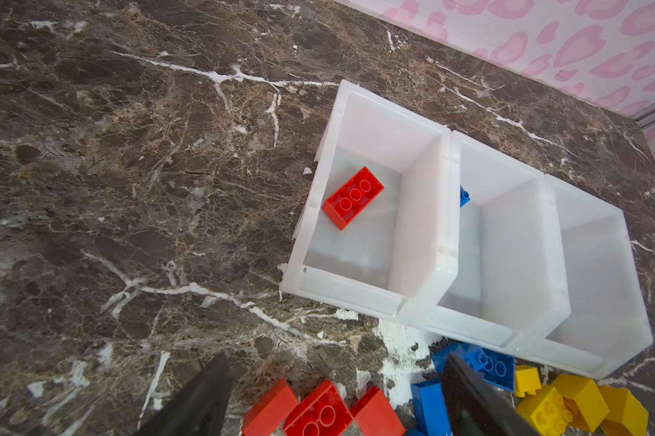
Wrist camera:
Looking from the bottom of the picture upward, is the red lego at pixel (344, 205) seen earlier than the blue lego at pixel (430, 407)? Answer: no
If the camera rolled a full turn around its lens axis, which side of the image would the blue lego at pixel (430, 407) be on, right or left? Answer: right
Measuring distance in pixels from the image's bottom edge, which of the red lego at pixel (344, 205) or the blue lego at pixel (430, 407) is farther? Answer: the red lego
